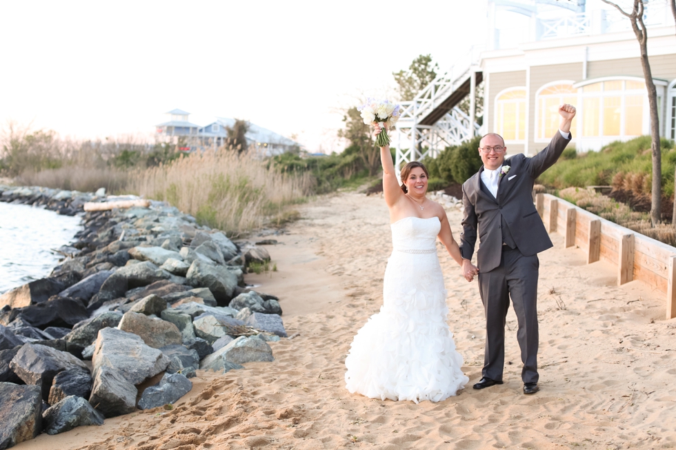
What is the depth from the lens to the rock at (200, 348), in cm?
602.0
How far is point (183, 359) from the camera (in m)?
5.64
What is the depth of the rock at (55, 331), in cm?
688.7
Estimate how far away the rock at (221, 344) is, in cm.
623.4
